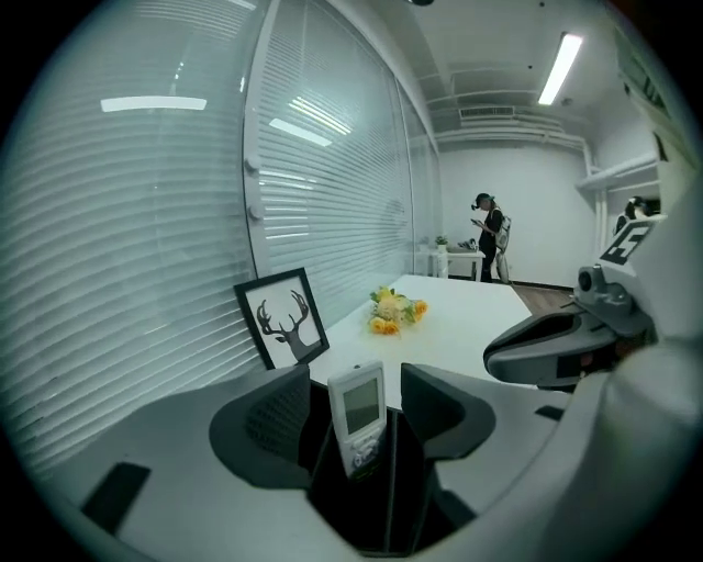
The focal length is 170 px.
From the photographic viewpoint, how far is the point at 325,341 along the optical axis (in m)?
0.380

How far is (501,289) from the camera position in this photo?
63.9cm

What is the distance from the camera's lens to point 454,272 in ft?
9.019

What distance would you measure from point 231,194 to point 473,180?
3.481 m

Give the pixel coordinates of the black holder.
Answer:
(367, 516)

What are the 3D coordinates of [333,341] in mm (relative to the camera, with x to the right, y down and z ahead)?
(-50, 155, 413)

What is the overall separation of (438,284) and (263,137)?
2.900 feet

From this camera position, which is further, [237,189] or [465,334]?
[465,334]

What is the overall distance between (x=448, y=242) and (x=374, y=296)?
2.853 metres

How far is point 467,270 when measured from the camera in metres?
2.628

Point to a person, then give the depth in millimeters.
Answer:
[489,236], 1630 millimeters

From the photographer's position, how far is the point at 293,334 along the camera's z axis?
1.059ft

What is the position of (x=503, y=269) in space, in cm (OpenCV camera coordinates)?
(184.8, -15.7, 162.0)

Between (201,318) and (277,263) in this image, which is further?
(277,263)

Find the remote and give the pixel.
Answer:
[359,417]

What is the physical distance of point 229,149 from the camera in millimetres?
222

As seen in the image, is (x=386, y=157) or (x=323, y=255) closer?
(x=323, y=255)

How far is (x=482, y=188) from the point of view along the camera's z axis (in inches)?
87.42

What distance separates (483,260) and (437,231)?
2.420ft

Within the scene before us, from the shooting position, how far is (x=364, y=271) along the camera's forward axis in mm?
636
